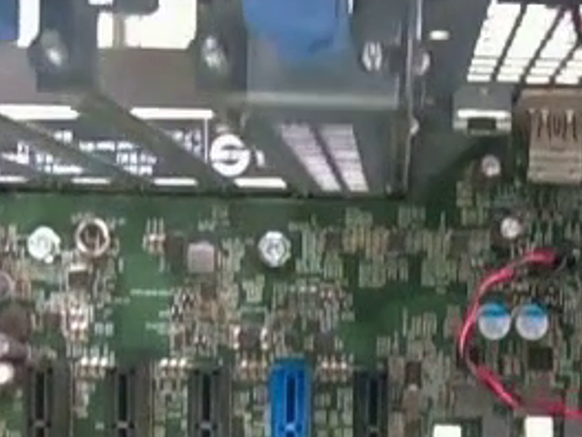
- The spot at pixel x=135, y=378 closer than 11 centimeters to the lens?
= no
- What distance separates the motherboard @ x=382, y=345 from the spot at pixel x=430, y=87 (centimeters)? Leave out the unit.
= 6.8
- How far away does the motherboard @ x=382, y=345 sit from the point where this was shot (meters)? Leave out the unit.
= 0.219
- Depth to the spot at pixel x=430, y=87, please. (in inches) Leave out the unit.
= 7.4
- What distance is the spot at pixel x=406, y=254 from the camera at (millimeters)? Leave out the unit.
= 220
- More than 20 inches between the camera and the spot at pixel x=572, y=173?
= no
